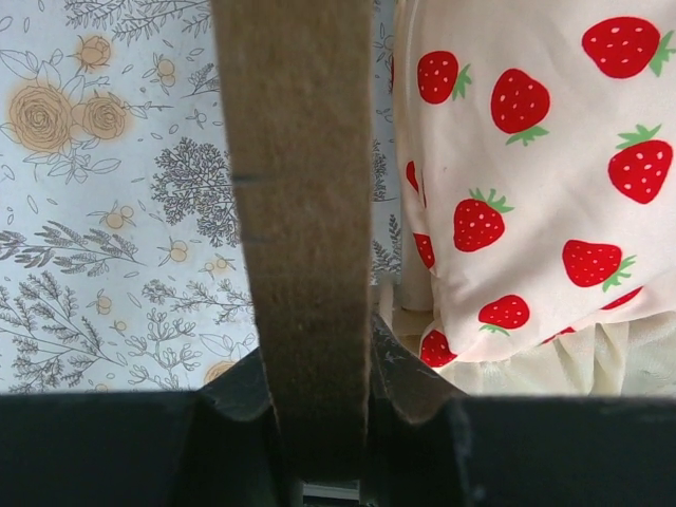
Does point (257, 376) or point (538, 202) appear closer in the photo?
point (257, 376)

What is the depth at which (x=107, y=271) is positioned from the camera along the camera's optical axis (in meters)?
0.32

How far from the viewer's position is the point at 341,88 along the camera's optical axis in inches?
1.88

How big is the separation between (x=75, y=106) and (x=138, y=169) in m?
0.06

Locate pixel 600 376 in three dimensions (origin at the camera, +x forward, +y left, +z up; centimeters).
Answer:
(17.3, -10.2, -4.8)

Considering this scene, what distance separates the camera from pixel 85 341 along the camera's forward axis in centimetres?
32.9

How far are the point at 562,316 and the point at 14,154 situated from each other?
33.6cm

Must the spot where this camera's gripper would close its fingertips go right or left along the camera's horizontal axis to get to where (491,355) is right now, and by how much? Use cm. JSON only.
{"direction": "right", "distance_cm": 5.4}

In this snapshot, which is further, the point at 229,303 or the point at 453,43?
the point at 229,303

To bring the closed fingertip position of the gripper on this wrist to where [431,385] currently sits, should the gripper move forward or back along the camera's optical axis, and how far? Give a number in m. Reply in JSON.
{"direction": "back", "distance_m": 0.069}

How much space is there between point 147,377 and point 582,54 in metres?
0.33

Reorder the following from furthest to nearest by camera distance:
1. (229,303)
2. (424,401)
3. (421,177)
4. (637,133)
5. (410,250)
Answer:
1. (229,303)
2. (410,250)
3. (421,177)
4. (637,133)
5. (424,401)

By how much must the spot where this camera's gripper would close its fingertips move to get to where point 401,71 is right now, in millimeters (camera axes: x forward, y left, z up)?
(2, -21, 81)

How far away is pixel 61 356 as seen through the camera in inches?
13.08

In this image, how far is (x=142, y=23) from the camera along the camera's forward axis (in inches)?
11.07

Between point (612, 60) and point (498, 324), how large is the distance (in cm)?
8.2

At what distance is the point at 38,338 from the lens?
1.079ft

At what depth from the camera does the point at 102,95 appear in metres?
0.29

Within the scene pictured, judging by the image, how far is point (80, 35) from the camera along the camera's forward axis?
283mm

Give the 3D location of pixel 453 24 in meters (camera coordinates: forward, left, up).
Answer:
(0.134, -0.034, 0.068)

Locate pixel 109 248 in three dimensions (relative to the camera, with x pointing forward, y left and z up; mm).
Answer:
(314, 157, 3)

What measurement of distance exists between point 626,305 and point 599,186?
6.1cm

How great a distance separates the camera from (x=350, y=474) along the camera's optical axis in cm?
8.1

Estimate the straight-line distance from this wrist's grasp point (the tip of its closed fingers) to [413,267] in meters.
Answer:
0.04

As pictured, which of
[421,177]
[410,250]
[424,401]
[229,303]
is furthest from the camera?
[229,303]

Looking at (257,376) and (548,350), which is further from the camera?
(548,350)
